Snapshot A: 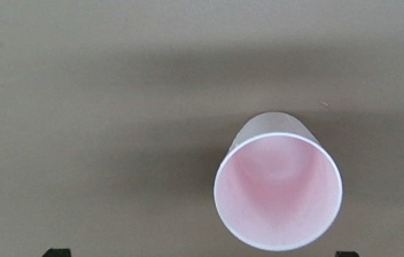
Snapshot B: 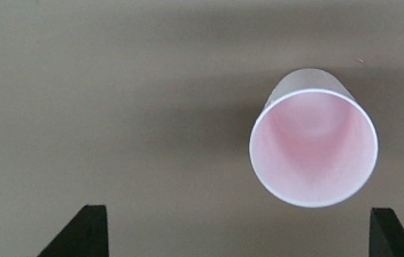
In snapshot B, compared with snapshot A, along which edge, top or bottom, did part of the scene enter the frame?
bottom
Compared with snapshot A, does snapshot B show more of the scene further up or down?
down
